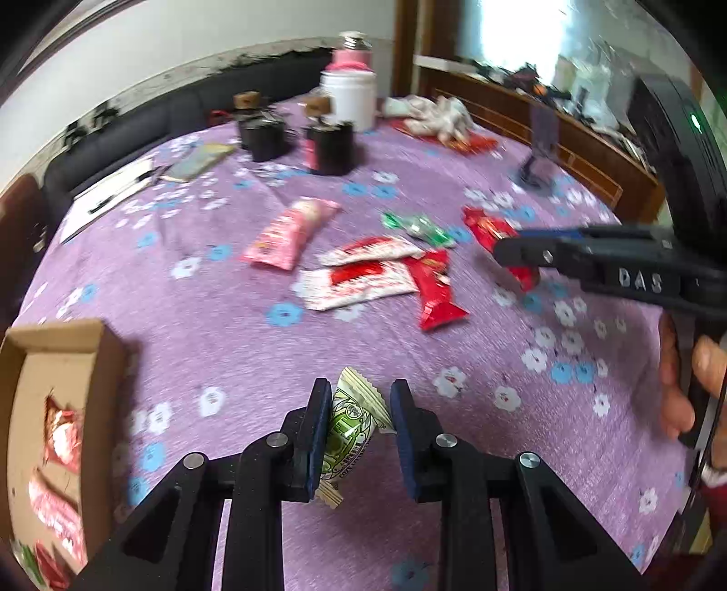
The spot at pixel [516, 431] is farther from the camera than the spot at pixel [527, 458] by 0.075 m.
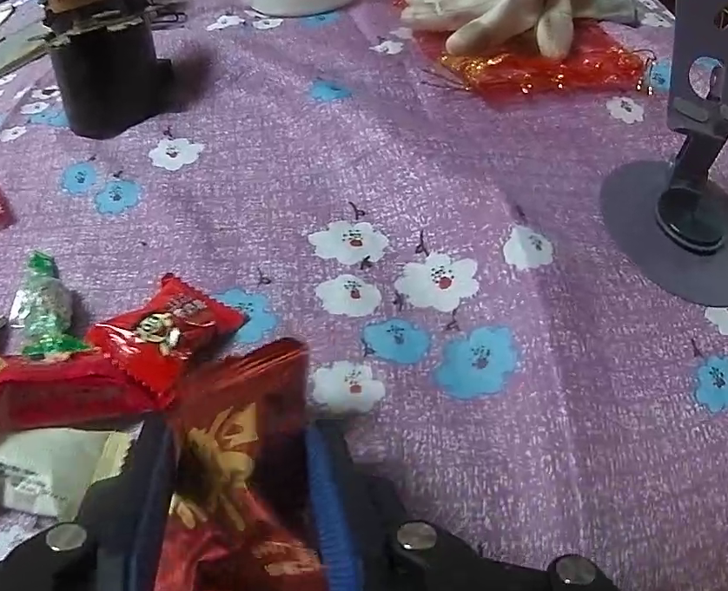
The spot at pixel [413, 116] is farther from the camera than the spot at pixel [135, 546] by 0.161 m.
